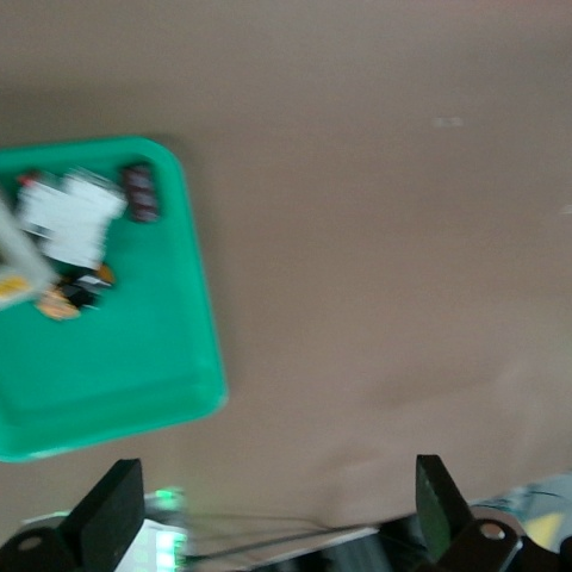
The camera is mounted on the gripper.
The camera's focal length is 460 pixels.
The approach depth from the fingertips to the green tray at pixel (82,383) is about 35 centimeters.
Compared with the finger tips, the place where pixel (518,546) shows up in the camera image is lower.
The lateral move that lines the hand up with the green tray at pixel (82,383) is 25 centimeters to the left.
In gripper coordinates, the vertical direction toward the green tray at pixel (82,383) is down.
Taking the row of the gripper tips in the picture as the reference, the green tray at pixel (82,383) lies above it.
